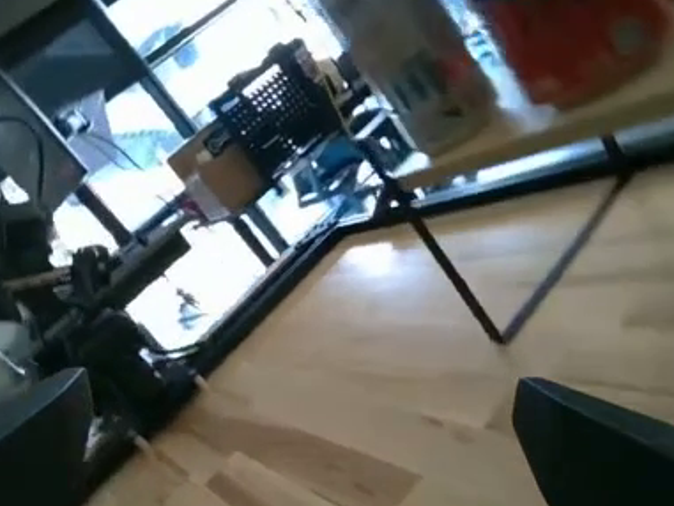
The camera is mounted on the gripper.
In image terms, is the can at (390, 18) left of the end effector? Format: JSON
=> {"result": false}
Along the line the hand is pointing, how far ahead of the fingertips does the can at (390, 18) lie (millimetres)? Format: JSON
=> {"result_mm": 257}
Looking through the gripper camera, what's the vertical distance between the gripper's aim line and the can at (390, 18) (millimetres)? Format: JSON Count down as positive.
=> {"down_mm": -91}
